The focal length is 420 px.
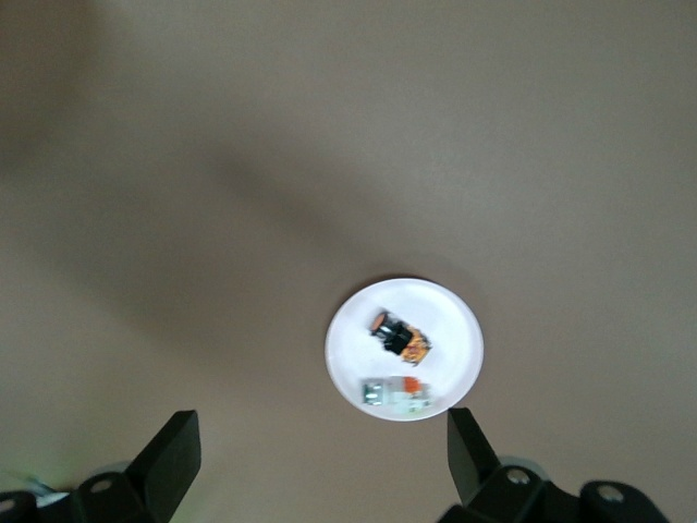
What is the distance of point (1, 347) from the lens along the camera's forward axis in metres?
0.558

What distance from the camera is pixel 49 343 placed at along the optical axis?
0.552 m

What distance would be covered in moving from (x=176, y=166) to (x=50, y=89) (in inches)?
6.50

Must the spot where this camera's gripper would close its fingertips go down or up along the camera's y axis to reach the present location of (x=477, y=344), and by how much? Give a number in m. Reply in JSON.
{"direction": "down", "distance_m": 0.037}

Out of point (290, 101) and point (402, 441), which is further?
point (402, 441)

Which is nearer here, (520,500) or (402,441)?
(520,500)

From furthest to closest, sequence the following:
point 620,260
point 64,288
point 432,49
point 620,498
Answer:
point 64,288 > point 620,260 > point 432,49 > point 620,498

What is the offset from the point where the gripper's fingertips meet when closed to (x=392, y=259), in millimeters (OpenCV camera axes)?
(60, -64, 332)

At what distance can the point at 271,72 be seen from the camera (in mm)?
457

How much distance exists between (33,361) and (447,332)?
1.792 ft

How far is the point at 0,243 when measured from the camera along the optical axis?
0.524 m

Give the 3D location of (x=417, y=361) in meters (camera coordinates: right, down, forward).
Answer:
(0.079, 0.116, 0.498)

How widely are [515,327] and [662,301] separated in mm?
169

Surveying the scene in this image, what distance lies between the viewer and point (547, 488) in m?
0.101

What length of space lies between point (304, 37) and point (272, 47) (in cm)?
3.6

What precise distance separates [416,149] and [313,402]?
33.9 cm

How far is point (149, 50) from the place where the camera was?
460mm

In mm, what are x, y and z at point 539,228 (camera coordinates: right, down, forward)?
(214, -40, 476)

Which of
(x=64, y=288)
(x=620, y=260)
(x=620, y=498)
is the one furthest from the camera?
(x=64, y=288)

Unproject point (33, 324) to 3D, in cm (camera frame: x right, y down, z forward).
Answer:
(-41.7, 8.0, 54.7)

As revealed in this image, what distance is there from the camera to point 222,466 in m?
0.578

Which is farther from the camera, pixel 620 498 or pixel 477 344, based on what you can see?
pixel 477 344

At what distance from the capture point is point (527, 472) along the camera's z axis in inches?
4.10

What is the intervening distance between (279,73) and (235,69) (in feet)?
0.159

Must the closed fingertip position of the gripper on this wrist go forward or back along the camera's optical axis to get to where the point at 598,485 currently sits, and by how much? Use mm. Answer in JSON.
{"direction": "back", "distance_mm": 64}

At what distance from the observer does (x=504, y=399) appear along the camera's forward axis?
52.6cm

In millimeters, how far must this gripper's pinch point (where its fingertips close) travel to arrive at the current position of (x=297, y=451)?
449
